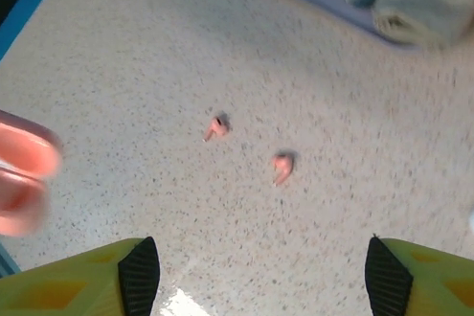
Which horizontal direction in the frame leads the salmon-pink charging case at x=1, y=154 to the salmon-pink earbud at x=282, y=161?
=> right
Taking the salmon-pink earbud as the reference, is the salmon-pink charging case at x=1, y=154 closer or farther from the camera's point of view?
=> closer
